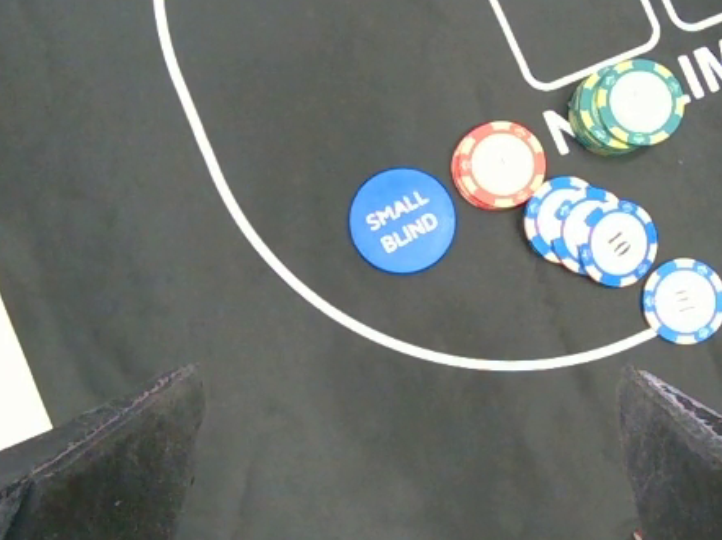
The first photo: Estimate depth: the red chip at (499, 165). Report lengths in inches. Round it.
13 in
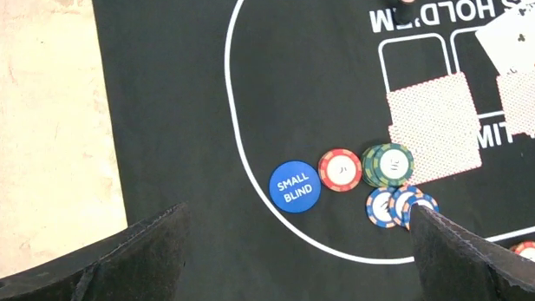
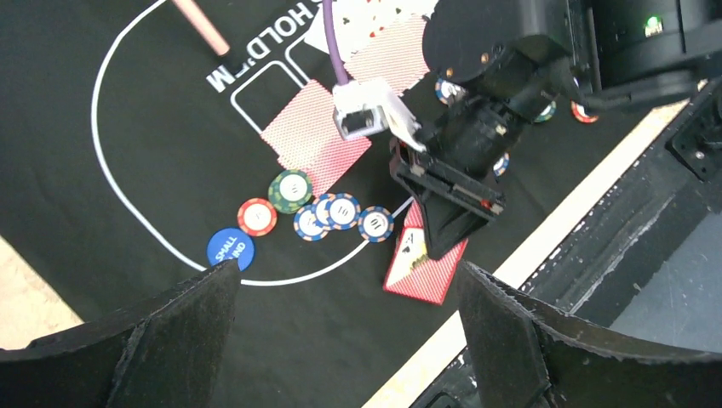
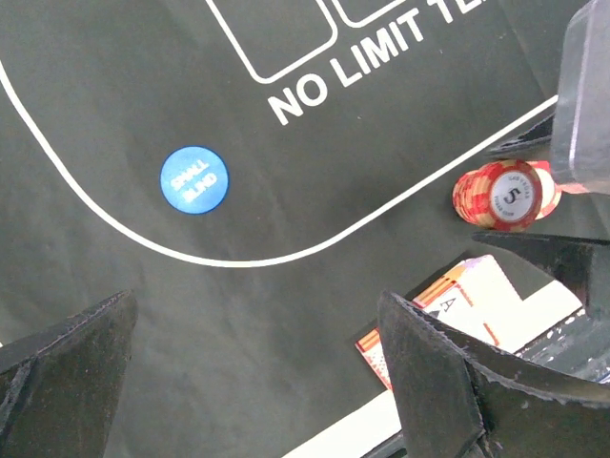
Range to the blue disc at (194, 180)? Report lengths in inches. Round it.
12 in
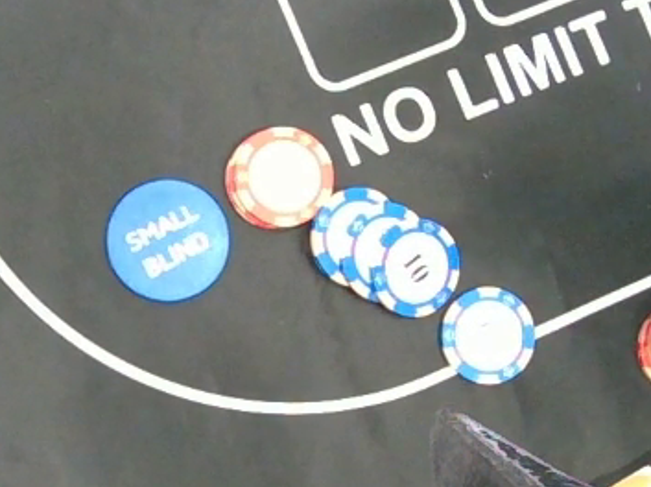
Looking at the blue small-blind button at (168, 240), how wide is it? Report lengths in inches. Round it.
2 in
